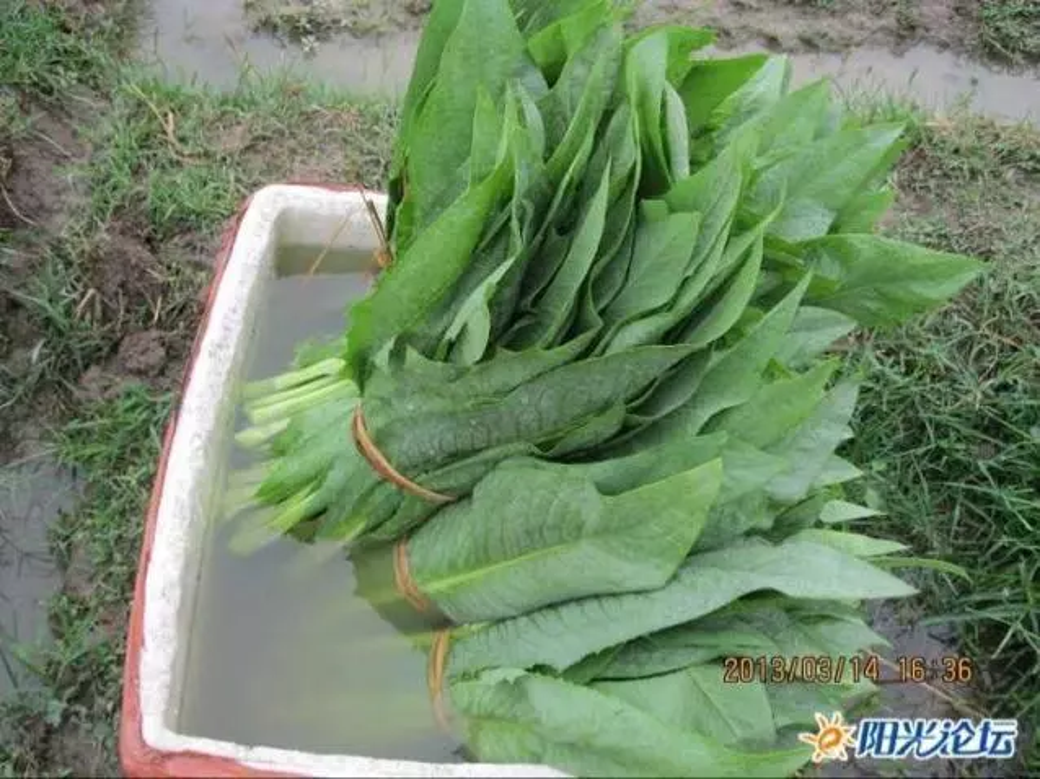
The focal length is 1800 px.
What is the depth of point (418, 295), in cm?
109.5
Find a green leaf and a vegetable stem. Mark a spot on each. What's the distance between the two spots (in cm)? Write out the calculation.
Green leaf: at (672, 605), depth ≈ 105.3 cm
Vegetable stem: at (302, 403), depth ≈ 125.8 cm
Offset in the image plane ≈ 26.8 cm
Depth offset = 125.8 − 105.3 = 20.5 cm
Straight-line distance = √(offset in the image plane² + depth offset²) = √(26.8² + 20.5²) = 33.7 cm
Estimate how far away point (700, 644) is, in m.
1.081
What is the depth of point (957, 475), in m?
1.493
